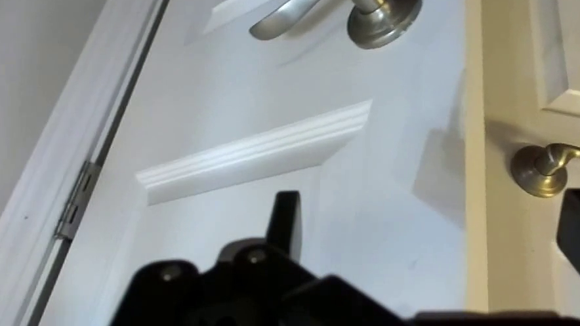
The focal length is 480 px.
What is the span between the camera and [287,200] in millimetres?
146

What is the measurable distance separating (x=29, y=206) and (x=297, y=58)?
344 mm

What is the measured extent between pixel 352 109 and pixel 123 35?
44.4 centimetres

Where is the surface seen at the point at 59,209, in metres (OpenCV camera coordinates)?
(-0.251, 0.051, 0.562)

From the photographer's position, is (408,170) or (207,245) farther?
(207,245)

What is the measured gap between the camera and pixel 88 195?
571 millimetres

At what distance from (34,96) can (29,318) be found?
29.5 cm

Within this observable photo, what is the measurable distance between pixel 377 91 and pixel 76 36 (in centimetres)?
53.3

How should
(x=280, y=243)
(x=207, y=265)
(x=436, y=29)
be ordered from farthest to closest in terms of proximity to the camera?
(x=207, y=265)
(x=436, y=29)
(x=280, y=243)

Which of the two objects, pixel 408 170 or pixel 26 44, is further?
pixel 26 44

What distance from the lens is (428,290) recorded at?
0.248m

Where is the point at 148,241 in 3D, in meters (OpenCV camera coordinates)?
(-0.130, 0.073, 0.464)

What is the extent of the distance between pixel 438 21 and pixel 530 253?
1.029 ft

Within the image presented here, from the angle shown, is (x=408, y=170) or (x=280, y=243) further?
(x=408, y=170)

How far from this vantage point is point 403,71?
343mm

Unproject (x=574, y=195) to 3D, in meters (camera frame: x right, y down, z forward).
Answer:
(0.090, 0.010, 0.143)

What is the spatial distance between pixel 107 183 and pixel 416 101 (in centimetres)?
38.5

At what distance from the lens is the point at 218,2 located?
60.8 cm

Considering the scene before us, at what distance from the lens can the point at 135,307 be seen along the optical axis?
3.92 inches

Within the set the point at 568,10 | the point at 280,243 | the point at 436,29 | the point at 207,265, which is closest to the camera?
the point at 280,243

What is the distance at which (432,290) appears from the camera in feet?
0.808

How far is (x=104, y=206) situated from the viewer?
546mm

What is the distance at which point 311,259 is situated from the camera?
318 mm
